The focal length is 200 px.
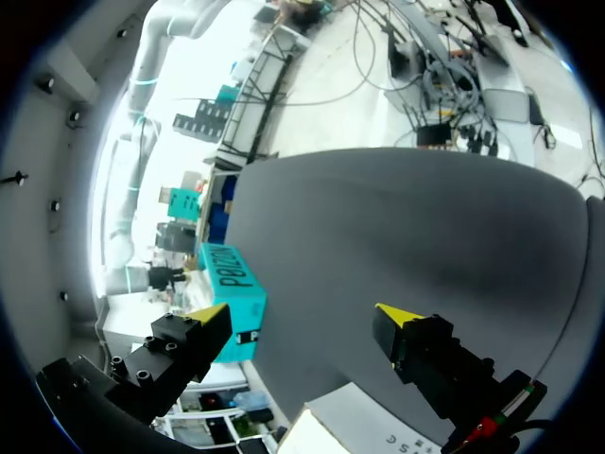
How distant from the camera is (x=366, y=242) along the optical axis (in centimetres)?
30.7

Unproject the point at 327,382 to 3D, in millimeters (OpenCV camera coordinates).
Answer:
(48, 297, 311)

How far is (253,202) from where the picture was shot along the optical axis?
2.442 ft

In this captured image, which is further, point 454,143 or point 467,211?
point 454,143

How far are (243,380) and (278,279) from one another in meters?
3.02

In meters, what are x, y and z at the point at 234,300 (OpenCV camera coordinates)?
(-0.182, 0.182, 0.490)

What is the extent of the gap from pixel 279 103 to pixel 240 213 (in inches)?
109.96

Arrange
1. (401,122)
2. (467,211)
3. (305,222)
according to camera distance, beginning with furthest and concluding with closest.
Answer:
(401,122), (305,222), (467,211)

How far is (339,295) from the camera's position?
0.33m

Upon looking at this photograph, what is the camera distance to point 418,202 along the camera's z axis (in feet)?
0.79

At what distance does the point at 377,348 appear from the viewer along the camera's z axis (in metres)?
0.25

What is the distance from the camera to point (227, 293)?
0.49m

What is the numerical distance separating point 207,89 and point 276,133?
4.602 ft

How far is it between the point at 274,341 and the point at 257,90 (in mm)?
3548

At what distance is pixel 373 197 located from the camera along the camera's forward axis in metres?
0.31

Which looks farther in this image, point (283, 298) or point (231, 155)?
point (231, 155)

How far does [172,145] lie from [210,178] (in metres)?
0.96

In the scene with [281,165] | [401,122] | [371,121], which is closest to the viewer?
[281,165]

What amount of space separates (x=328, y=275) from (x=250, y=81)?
11.720 feet

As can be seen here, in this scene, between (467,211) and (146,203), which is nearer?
(467,211)

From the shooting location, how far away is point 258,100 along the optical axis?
281.6 cm

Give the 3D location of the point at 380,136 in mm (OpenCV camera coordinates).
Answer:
(531, -656, 1192)

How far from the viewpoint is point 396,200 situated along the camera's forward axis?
10.65 inches
